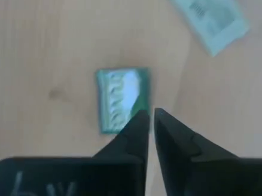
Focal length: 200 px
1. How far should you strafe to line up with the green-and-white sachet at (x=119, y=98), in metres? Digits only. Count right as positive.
-0.017
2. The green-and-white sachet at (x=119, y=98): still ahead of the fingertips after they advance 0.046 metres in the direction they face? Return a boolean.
False
